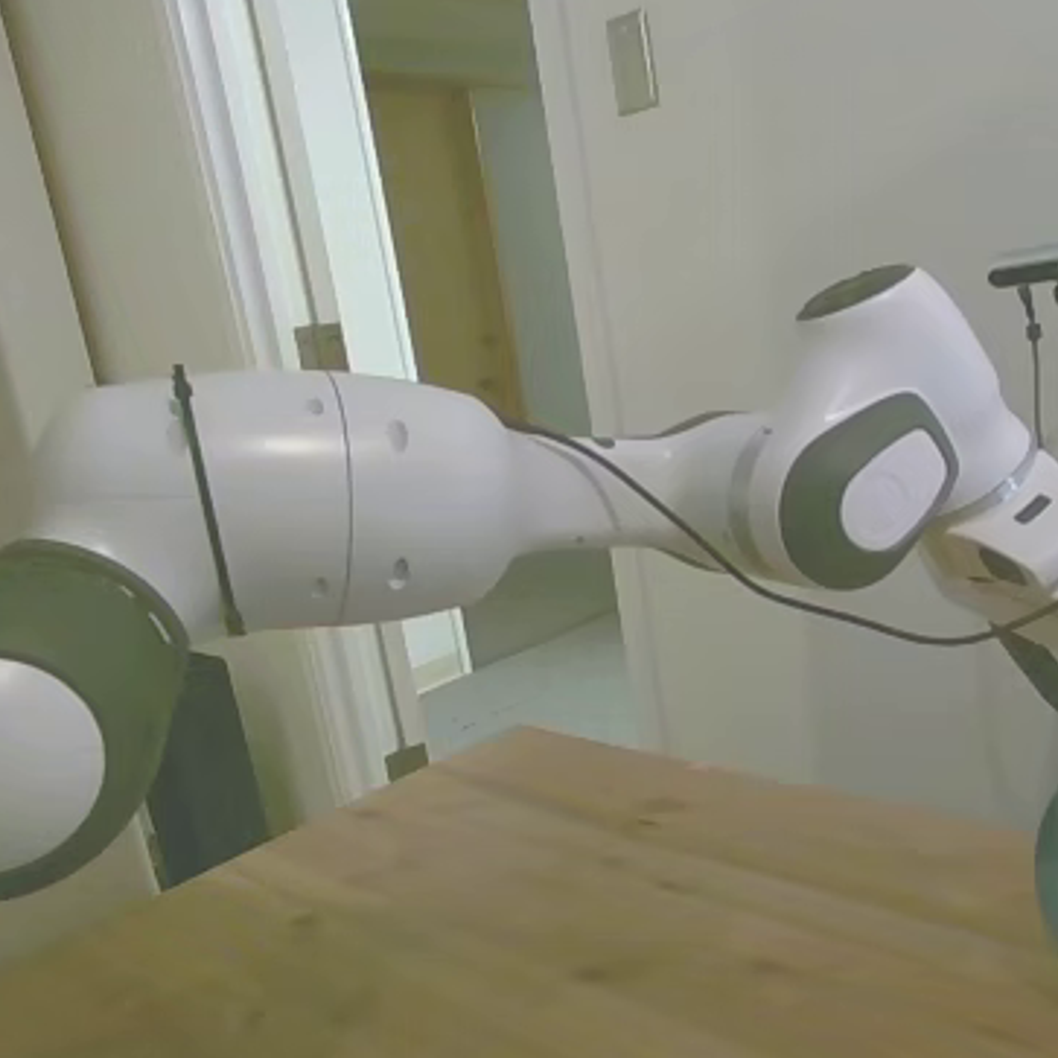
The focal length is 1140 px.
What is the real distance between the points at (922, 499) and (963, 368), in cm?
7.7
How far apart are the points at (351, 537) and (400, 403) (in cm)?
5.9
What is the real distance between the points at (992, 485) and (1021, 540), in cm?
3.5
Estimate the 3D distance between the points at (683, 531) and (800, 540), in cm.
10.5
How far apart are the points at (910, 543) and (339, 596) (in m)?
0.281
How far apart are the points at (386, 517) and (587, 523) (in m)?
0.188
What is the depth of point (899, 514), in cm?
56.9
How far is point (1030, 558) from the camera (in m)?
0.593
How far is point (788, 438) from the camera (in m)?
0.568
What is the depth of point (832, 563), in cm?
56.6
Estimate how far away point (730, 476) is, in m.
0.596
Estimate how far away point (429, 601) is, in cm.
48.0
